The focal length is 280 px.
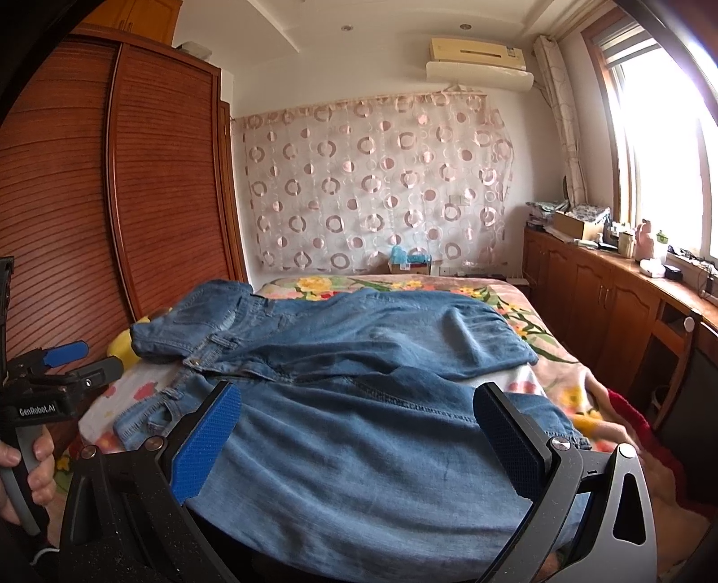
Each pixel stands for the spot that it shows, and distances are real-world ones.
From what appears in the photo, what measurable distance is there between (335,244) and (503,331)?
187.6cm

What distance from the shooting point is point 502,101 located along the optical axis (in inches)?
59.76

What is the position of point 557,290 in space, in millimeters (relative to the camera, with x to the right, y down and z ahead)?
(1275, -110, 1456)

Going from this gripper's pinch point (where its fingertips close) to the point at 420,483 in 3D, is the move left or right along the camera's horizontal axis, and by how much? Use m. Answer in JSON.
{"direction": "right", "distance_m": 0.053}

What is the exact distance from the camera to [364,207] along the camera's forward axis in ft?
6.723

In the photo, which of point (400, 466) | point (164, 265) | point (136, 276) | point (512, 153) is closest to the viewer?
point (400, 466)

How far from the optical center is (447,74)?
1.430m

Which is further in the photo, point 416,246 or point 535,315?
point 416,246

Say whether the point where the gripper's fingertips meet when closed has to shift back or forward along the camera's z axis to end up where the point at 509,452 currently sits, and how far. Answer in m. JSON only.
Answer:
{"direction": "back", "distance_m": 0.052}

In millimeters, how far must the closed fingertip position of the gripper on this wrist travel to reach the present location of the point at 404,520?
135

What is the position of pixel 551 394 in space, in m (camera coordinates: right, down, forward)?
(0.511, 0.228, 0.582)

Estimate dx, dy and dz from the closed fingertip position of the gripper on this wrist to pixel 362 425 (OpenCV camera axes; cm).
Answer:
(0.5, 8.3, 14.0)

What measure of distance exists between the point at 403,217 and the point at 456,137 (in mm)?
766

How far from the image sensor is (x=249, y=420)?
27.6cm

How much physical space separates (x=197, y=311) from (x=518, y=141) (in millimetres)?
2315

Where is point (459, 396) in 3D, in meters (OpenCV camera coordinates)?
(0.115, 0.099, 0.289)

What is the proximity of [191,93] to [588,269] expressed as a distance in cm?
219.4

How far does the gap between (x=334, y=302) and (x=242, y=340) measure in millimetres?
189

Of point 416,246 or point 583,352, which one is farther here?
point 416,246

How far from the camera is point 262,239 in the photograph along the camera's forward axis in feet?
7.402

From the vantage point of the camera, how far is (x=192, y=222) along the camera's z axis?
109.6cm

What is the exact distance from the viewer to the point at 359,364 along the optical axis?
357 mm

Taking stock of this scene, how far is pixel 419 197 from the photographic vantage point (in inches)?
76.88

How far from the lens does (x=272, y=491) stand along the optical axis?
0.622 feet

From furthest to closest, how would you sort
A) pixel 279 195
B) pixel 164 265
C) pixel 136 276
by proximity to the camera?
pixel 279 195
pixel 164 265
pixel 136 276

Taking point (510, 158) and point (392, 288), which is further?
point (510, 158)

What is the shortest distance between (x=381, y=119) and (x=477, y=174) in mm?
824
